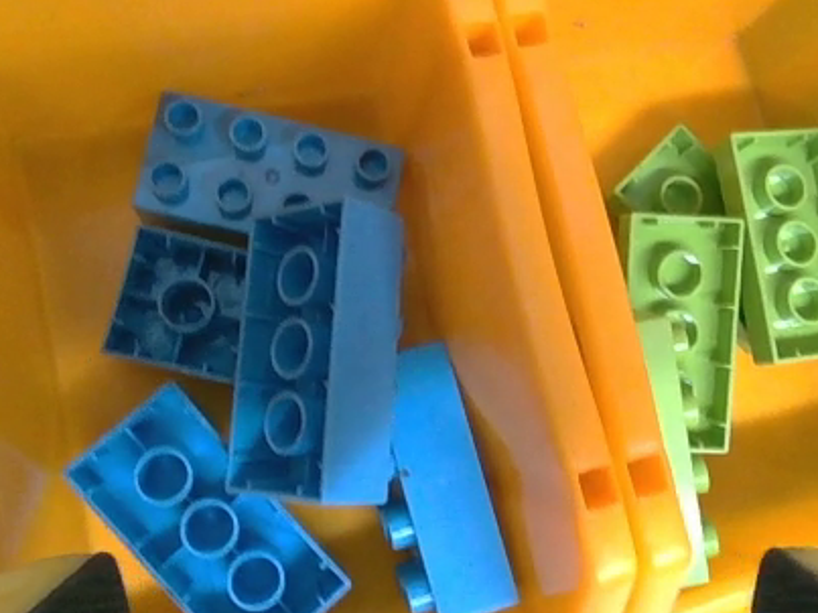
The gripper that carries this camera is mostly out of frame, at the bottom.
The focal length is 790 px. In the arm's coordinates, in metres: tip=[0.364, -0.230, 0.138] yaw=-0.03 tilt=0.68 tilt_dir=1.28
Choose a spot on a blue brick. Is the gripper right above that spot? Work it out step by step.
Blue brick: pixel (234, 561)
Where the gripper would land: (344, 521)
Offset right in the image ≈ -0.027 m
Offset up in the image ≈ -0.006 m
Image right, in the arm's axes = (cos(yaw), sin(yaw)) = (cos(-0.03), sin(-0.03)) = (1.000, -0.030)
Image up, in the arm's axes = (-sin(yaw), cos(yaw)) = (0.030, 1.000)
Move = offset right · image right + offset up · image up = -0.027 · (1.000, -0.030) + (-0.006) · (0.030, 1.000) = (-0.027, -0.005) m
Target = tip + move = (0.364, -0.230) + (-0.027, -0.005) = (0.337, -0.235) m
Distance to move = √((-0.027)² + (-0.005)²) = 0.027 m
Lined up (within 0.02 m)? 0.027 ≥ 0.02, so no
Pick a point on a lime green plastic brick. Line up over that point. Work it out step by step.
Lime green plastic brick: pixel (802, 283)
Where the gripper would land: (344, 521)
Offset right in the image ≈ 0.122 m
Offset up in the image ≈ 0.062 m
Image right, in the arm's axes = (cos(yaw), sin(yaw)) = (cos(-0.03), sin(-0.03)) = (1.000, -0.030)
Image up, in the arm's axes = (-sin(yaw), cos(yaw)) = (0.030, 1.000)
Move = offset right · image right + offset up · image up = 0.122 · (1.000, -0.030) + 0.062 · (0.030, 1.000) = (0.124, 0.058) m
Target = tip + move = (0.364, -0.230) + (0.124, 0.058) = (0.488, -0.172) m
Distance to move = √(0.124² + 0.058²) = 0.137 m
Lined up before moving (within 0.02 m)? 0.137 ≥ 0.02, so no
